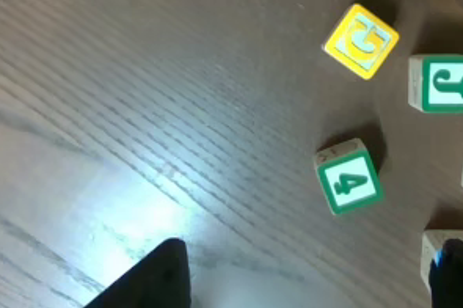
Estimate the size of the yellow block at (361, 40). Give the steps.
Physical span ≈ 3.0 cm
Edges: (344, 65), (378, 18)
Span in the image = √((378 - 344)² + (65 - 18)²) = 58 px
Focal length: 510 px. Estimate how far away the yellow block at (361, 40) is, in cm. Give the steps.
Distance from the camera = focal length · physical span / span in the image = 510 · 3.0 / 58 = 26.4 cm
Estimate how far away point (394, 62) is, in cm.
30.0
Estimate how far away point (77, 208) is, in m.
0.30
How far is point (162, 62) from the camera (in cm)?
29.5
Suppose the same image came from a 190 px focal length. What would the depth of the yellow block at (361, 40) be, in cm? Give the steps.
Distance from the camera = focal length · physical span / span in the image = 190 · 3.0 / 58 = 9.8 cm
